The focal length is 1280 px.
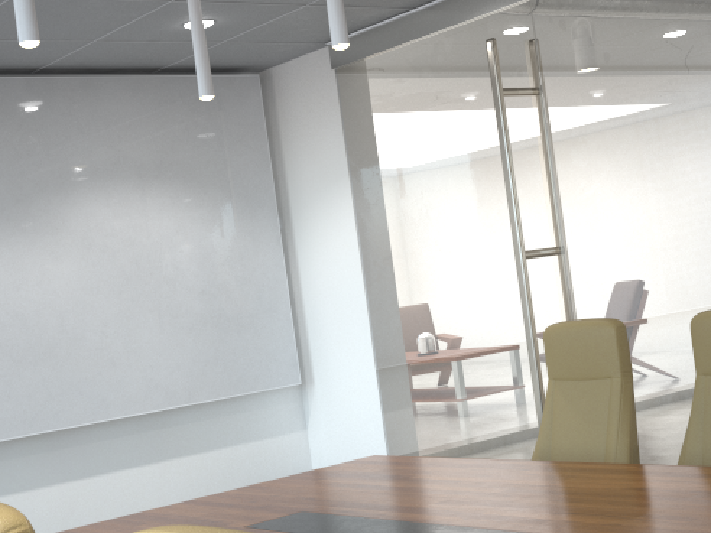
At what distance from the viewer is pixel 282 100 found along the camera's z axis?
33.3 ft

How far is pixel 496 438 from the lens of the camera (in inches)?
339

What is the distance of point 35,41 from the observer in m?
4.23

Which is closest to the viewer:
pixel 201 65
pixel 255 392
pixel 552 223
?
pixel 201 65

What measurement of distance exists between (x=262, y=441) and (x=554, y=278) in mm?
3080

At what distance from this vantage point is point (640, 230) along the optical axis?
7535mm

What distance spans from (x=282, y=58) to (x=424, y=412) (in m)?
2.95

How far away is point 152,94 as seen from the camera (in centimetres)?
950

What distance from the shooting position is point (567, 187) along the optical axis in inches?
312

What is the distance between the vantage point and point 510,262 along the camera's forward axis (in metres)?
8.36

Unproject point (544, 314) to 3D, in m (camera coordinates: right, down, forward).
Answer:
(1.20, 0.30, 8.18)

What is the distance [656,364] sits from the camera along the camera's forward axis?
754 cm

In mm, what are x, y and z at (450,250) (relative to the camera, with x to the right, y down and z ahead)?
(646, -108, 8796)

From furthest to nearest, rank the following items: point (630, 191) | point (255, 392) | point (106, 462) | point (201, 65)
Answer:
point (255, 392), point (106, 462), point (630, 191), point (201, 65)

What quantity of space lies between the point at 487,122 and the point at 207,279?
2.55 m

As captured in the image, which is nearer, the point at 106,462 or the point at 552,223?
the point at 552,223

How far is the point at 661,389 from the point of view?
753cm

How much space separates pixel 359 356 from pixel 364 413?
444mm

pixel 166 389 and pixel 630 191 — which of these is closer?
pixel 630 191

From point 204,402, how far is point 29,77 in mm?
2674

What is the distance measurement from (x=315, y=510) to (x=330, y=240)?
17.5 feet

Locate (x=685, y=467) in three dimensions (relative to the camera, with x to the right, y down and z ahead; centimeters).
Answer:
(116, 71, 455)

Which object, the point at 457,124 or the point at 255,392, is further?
the point at 255,392
